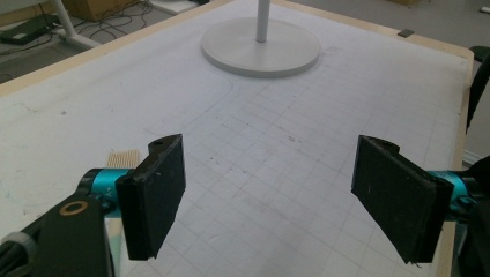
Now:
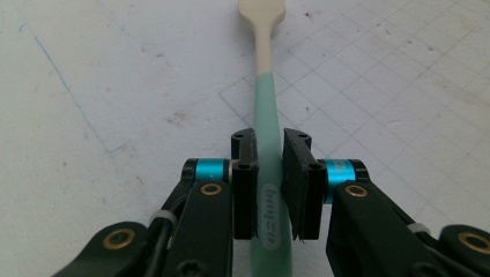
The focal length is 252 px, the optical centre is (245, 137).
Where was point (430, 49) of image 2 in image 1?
[243, 172]
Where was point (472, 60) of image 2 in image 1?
[268, 177]
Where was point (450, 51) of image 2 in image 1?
[255, 172]
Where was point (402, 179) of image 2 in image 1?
out of view
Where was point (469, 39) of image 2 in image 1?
[268, 161]
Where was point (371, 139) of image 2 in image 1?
[195, 255]
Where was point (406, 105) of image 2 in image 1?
[222, 222]
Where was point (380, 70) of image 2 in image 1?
[208, 197]
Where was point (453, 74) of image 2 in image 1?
[256, 190]
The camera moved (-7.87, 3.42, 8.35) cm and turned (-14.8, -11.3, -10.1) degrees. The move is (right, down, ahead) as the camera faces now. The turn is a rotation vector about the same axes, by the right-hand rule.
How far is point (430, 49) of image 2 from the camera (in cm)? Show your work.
In image 1: (243, 172)
Lens distortion: small
Corrected for the turn = (243, 172) rotated by (14.8, 11.3, 10.1) degrees = (293, 110)
Shift in x = 293 - 430 = -137 px
Pixels from centre = 293 - 245 = 48 px
Depth = (focal length · move right - pixels from centre · move ahead) / shift = (252 · (-7.87) - 48 · 8.35) / (-137) = (-1983.24 - 400.8) / (-137) = -2384.04 / (-137) = 17.4 cm
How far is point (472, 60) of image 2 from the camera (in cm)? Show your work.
In image 1: (268, 177)
Lens distortion: small
Corrected for the turn = (268, 177) rotated by (14.8, 11.3, 10.1) degrees = (317, 120)
Shift in x = 317 - 472 = -155 px
Pixels from centre = 317 - 245 = 72 px
Depth = (focal length · move right - pixels from centre · move ahead) / shift = (252 · (-7.87) - 72 · 8.35) / (-155) = (-1983.24 - 601.2) / (-155) = -2584.44 / (-155) = 16.7 cm
